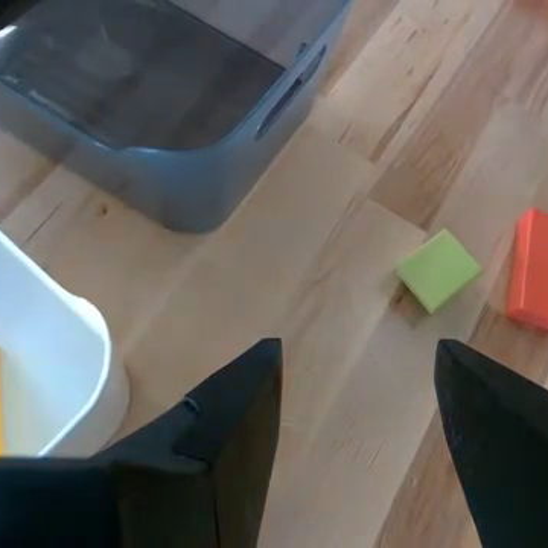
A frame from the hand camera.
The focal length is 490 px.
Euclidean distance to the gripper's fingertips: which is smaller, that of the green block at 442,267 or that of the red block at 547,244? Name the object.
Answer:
the green block
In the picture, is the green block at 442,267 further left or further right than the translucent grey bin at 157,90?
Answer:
right
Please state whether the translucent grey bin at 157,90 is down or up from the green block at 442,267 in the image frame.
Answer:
up
